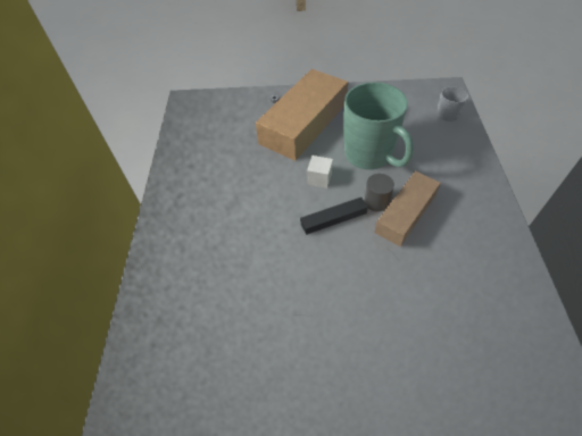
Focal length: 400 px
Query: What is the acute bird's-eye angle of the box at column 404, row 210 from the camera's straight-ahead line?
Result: 40 degrees
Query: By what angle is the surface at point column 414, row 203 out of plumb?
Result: 90 degrees
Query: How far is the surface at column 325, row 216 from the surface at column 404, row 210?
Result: 0.10 meters
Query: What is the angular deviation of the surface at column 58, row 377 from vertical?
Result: 0 degrees
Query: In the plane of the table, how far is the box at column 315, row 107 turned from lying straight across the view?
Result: 56 degrees
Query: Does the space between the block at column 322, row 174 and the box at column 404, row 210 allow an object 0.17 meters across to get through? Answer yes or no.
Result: no
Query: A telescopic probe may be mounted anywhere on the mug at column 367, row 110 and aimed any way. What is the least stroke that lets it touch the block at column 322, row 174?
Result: 0.03 meters
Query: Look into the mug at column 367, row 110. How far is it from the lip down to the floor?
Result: 0.09 meters
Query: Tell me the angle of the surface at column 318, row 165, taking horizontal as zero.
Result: 0 degrees
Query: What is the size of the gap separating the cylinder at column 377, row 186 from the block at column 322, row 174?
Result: 0.05 meters
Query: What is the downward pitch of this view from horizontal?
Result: 54 degrees
